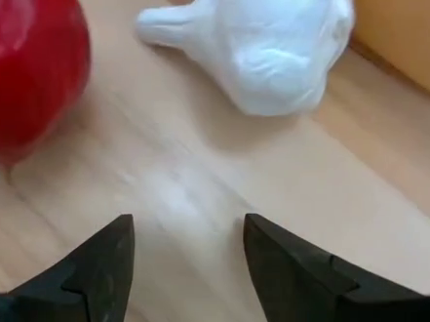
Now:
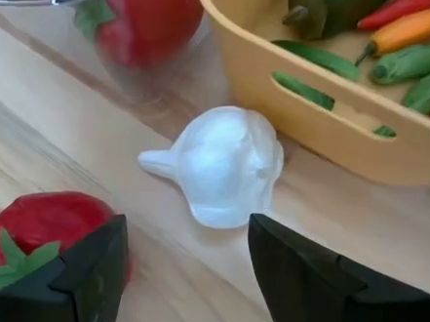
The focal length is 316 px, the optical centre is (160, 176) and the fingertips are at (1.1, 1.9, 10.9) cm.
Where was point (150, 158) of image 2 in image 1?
[160, 15]
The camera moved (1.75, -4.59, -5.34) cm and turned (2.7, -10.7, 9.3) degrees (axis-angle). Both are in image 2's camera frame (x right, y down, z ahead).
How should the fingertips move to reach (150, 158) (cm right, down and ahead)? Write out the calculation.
In image 1: (160, 15)
Lens distortion: small
Corrected for the turn = (160, 15) rotated by (-2.7, 10.7, -9.3) degrees = (194, 29)
Disparity in y = 29 − 158 = -129 px
Pixels from centre = 29 − 176 = -147 px
Depth = (focal length × move down − pixels from centre × move ahead) / disparity = (316 × (-4.59) − (-147) × (-5.34)) / (-129) = (-1450.44 − 784.98) / (-129) = -2235.42 / (-129) = 17.3 cm
Right of the camera = (x − centre x) × depth / focal length = (150 − 160) × 17.3 / 316 = -0.5 cm
Down from the camera = (y − centre y) × depth / focal length = (158 − 176) × 17.3 / 316 = -1.0 cm
Offset = (right, down, depth) − fingertips = (-0.5, -1.0, 17.3) − (1.1, 1.9, 10.9) = (-1.6, -2.9, 6.4) cm
Is that point where the fingertips would close? no
